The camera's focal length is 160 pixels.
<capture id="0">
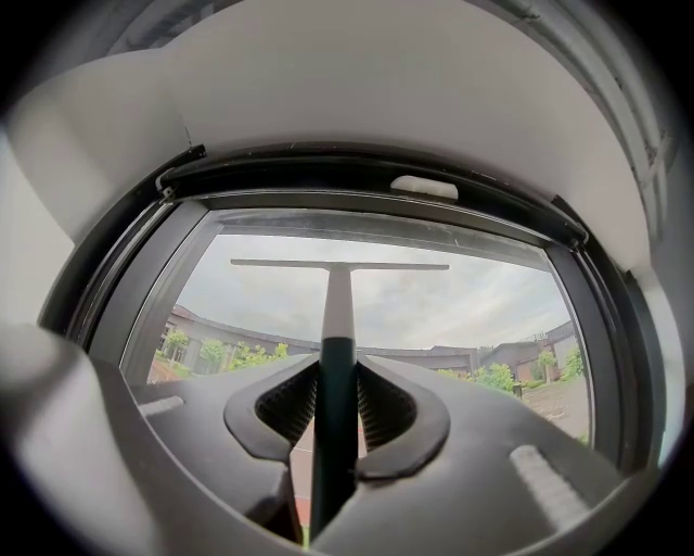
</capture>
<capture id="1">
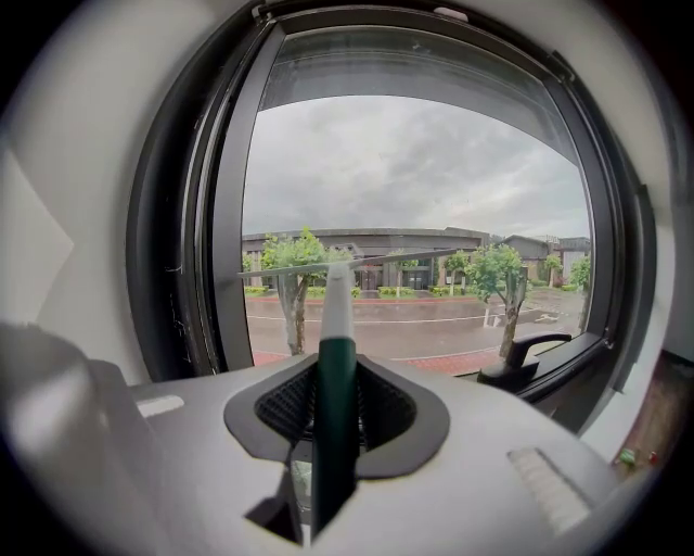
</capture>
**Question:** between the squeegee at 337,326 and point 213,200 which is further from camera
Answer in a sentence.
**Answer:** Of the squeegee at 337,326 and point 213,200, the camera is farther from point 213,200.

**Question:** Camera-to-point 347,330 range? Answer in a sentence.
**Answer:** The distance from the camera to point 347,330 is 100 millimeters.

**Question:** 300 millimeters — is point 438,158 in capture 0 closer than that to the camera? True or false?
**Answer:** True

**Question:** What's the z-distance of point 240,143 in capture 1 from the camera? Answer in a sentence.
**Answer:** From where the picture was taken, point 240,143 in capture 1 is about 165 millimeters away.

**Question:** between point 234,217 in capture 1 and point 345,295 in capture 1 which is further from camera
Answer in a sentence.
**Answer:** Checking point 234,217 in capture 1 against point 345,295 in capture 1, the farther from the camera turns out to be point 234,217 in capture 1.

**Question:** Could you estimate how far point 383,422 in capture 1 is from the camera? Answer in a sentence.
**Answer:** From where the picture was taken, point 383,422 in capture 1 is about 67 millimeters away.

